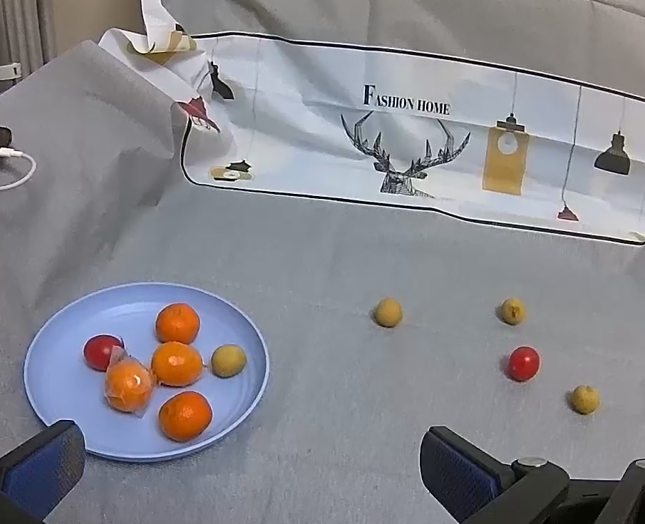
Answer this for the image: the spot at (398, 325) closer to the camera than the spot at (551, 247)?
Answer:
yes
Which of these is closer to the viewer: the spot at (208, 83) or the spot at (279, 279)?
Answer:
spot at (279, 279)
Let me check the distance from the spot at (208, 83) to the spot at (623, 57). Report lengths in mm.
Answer:
611
farther from camera: the spot at (623, 57) than the spot at (139, 353)?
Answer:
yes
What depth does the camera see the spot at (293, 1) at, in mm?
Answer:
717
Now find how far the spot at (293, 1) is from the spot at (139, 353). Report lengths in mm.
Answer:
555
